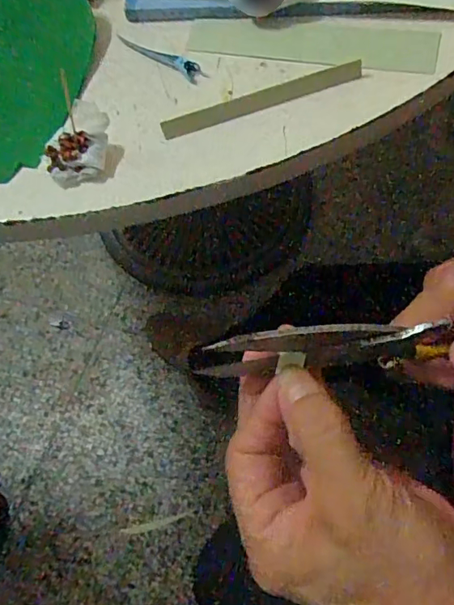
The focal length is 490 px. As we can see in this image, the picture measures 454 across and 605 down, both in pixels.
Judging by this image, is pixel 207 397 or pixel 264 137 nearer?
pixel 264 137

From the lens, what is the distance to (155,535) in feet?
2.936

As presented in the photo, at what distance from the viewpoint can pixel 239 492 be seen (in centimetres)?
21.4

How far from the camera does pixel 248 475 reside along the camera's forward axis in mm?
216

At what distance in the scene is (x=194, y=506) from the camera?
0.910 metres

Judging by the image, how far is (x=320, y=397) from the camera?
206 mm

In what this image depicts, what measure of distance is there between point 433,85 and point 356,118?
6.3cm

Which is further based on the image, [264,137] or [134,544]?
[134,544]

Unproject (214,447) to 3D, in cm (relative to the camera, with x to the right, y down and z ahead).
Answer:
(-2.1, 27.1, 94.6)

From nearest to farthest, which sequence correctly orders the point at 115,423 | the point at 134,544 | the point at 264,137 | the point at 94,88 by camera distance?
the point at 264,137, the point at 94,88, the point at 134,544, the point at 115,423

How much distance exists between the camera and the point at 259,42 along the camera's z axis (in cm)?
36.0

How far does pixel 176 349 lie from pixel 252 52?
73.1cm

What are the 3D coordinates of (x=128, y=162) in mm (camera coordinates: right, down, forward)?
(-67, -97, 330)

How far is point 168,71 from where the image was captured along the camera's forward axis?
0.356 metres

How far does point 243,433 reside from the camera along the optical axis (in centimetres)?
22.3

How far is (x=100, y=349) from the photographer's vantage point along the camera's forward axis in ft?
3.458

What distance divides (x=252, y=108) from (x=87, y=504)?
817mm

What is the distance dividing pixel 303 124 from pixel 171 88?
0.104 metres

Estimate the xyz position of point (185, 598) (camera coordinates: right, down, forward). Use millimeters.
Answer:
(-65, 481, 845)

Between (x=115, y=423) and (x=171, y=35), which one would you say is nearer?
(x=171, y=35)

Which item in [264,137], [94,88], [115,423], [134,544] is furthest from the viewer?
[115,423]

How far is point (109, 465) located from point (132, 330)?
10.52 inches

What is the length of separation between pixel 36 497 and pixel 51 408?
0.160 m
